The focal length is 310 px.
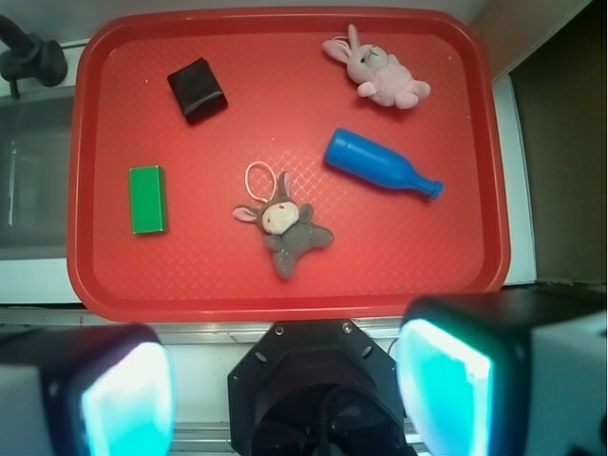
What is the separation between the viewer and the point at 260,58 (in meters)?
0.327

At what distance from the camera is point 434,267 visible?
311 millimetres

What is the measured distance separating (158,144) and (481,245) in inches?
13.70

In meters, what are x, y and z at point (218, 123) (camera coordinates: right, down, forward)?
(-0.073, -0.112, 0.321)

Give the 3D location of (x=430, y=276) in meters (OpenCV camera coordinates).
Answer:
(0.142, 0.044, 0.310)

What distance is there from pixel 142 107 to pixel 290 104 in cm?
15.5

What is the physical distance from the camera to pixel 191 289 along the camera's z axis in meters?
0.307

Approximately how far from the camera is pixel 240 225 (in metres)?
0.313

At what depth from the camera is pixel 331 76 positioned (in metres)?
0.327

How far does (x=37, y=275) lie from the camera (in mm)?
318

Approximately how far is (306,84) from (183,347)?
29.8 cm

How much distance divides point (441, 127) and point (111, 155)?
0.347 meters

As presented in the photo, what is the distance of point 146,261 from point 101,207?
75 mm

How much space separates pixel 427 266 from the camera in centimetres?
31.1

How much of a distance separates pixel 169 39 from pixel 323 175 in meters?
0.226

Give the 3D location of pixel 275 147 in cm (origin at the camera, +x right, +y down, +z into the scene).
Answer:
(-1.3, -8.7, 32.0)

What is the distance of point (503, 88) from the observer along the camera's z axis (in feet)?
1.103

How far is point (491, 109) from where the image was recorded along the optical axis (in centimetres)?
31.1
